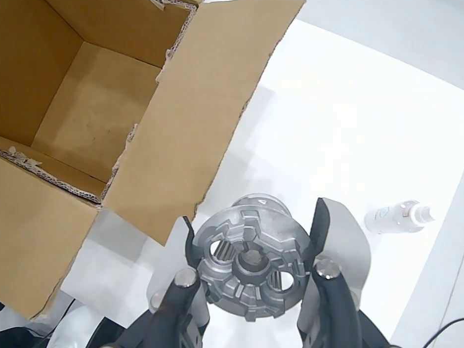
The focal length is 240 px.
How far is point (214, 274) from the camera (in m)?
0.117
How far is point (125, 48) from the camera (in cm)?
37.9
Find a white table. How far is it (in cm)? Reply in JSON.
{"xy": [349, 119], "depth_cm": 38.4}
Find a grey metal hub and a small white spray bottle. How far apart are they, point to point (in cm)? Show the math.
Grey metal hub: at (250, 262), depth ≈ 11.7 cm
Small white spray bottle: at (398, 217), depth ≈ 28.4 cm
Gap in the image plane ≈ 16.9 cm
Depth gap = 28.4 - 11.7 = 16.7 cm
Distance = √(gap in the image plane² + depth gap²) = √(16.9² + 16.7²) = 23.8 cm
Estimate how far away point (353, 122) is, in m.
0.383
